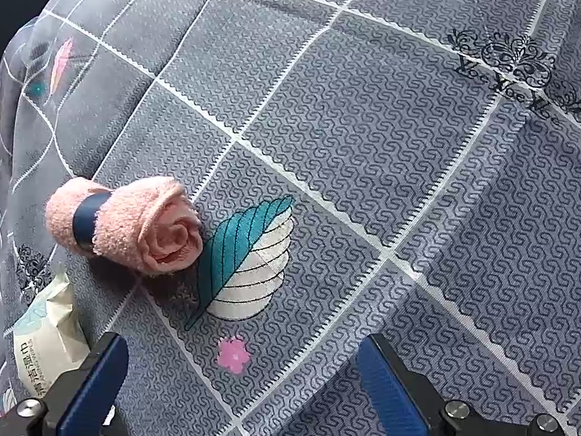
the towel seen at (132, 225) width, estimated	1.7 in.
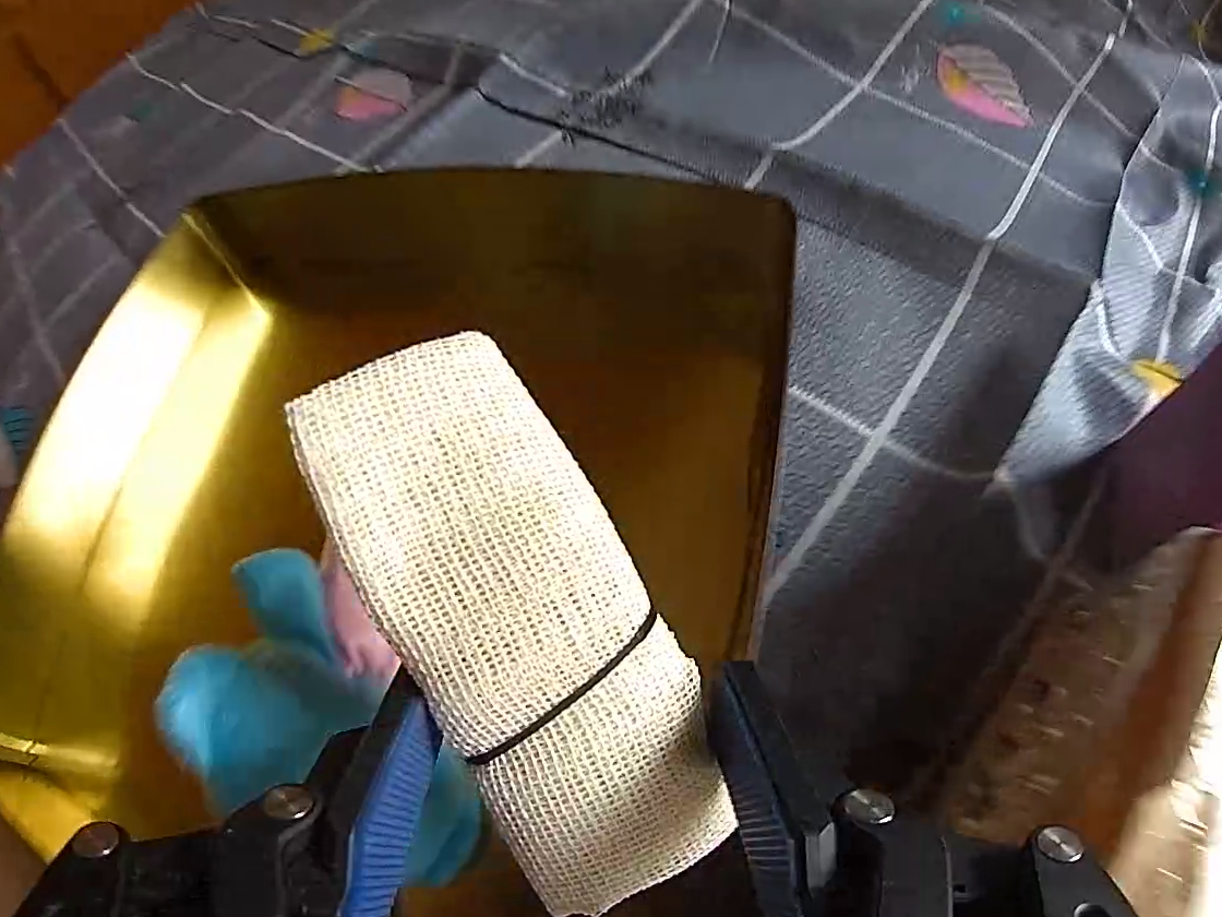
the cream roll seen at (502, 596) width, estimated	1.6 in.
